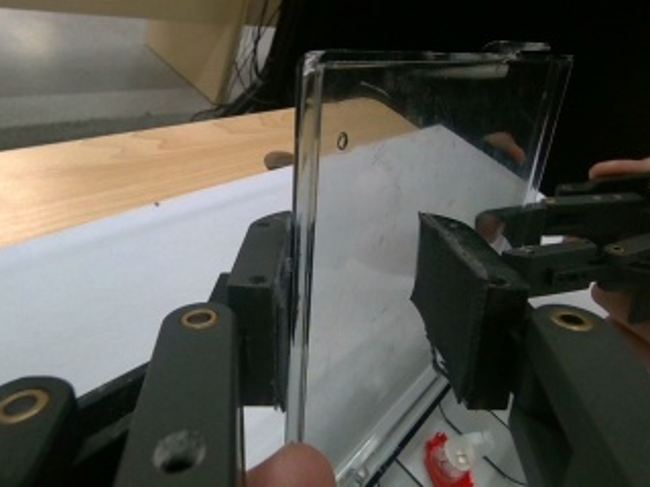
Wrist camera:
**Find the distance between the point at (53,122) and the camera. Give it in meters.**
1.385 m.

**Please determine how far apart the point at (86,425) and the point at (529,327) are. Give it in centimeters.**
The distance is about 6.8 cm.

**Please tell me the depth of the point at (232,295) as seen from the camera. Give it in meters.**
Estimated at 0.078 m.

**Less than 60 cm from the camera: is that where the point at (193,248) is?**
yes

